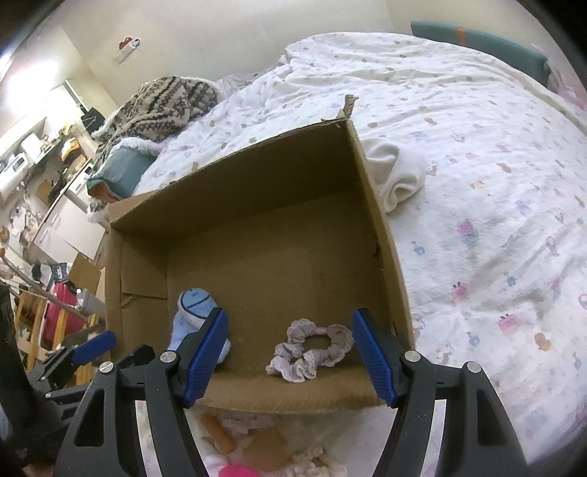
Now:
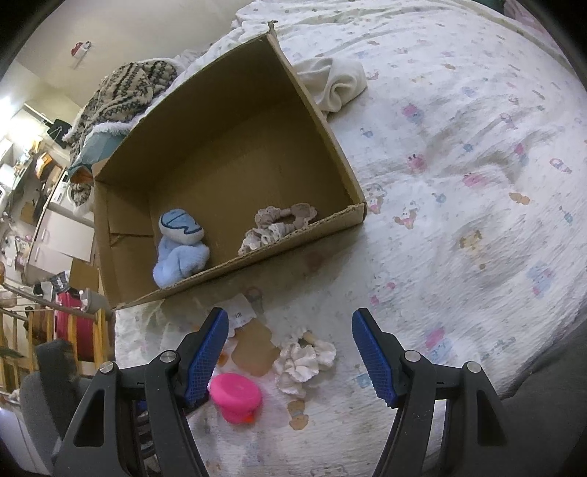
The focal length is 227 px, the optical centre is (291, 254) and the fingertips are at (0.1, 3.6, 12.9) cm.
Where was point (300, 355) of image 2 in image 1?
[314, 473]
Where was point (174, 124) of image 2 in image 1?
[212, 193]
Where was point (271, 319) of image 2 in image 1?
[287, 430]
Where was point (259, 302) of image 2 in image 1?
[277, 416]
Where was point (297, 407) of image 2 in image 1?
out of view
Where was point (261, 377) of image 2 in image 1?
[268, 472]
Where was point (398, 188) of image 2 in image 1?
[437, 320]
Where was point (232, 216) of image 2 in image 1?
[261, 313]
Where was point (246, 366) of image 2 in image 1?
[256, 464]
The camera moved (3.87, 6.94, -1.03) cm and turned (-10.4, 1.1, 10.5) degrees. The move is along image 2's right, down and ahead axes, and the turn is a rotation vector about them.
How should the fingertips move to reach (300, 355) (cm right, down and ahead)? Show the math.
Same point in image 1: (314, 473)
Lens distortion: too large to triangulate
Estimated depth ≈ 15.7 cm
Right of the camera ≈ 0.6 cm
Down from the camera ≈ 7.6 cm
Offset = (right, down, depth) - fingertips = (0.6, 7.6, 15.7) - (0.1, 3.6, 12.9) = (0.5, 4.0, 2.8) cm
Is that point where the fingertips would close? no
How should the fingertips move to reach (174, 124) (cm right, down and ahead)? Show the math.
Same point in image 1: (212, 193)
Lens distortion: too large to triangulate
Estimated depth ≈ 19.8 cm
Right of the camera ≈ -13.1 cm
Down from the camera ≈ -14.6 cm
Offset = (right, down, depth) - fingertips = (-13.1, -14.6, 19.8) - (0.1, 3.6, 12.9) = (-13.2, -18.2, 6.9) cm
Is that point where the fingertips would close? no
